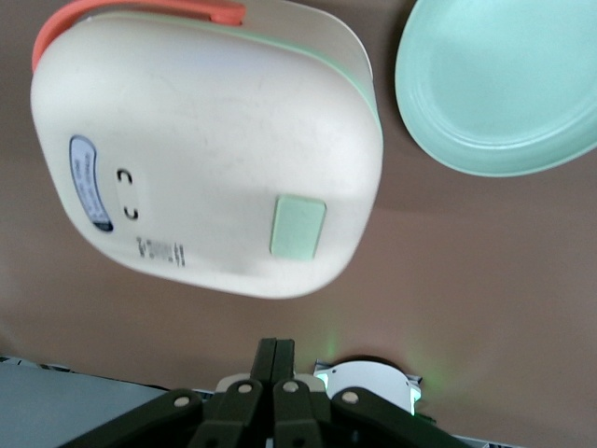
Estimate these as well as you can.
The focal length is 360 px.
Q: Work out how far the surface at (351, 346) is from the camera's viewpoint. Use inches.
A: It's 23.3 inches away.
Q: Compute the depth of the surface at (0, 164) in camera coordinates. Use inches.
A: Estimated at 17.3 inches.
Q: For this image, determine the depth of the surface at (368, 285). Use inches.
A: Somewhere near 19.3 inches.
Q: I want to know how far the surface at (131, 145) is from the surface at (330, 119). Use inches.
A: Best guess: 3.8 inches.
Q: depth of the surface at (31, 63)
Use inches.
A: I'd say 13.8 inches.
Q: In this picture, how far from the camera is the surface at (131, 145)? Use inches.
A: About 6.8 inches from the camera.
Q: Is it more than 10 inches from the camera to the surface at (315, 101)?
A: Nope.
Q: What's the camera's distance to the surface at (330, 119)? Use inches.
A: The camera is 6.3 inches from the surface at (330, 119).
